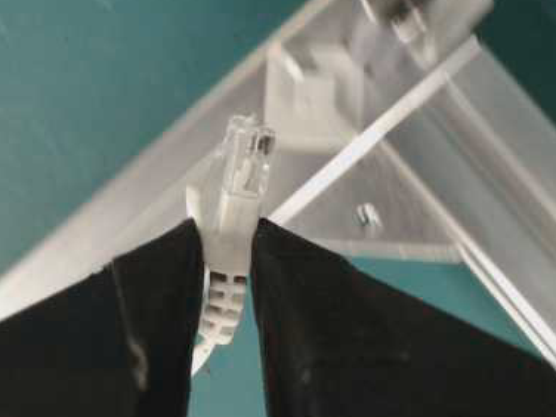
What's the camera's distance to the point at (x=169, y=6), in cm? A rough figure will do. 23 cm
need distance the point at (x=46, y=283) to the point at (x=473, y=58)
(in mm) 101 mm
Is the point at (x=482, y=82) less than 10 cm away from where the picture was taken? No
